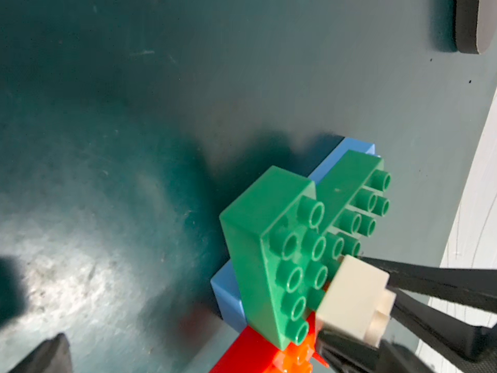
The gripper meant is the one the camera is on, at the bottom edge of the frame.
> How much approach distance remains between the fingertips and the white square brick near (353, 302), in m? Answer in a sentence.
Ignoring sideways offset, the white square brick near (353, 302) is ahead of the fingertips along the gripper's axis by 0.044 m.
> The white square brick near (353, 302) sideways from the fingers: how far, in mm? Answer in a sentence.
To line the gripper up with the white square brick near (353, 302), it needs to move 54 mm right.
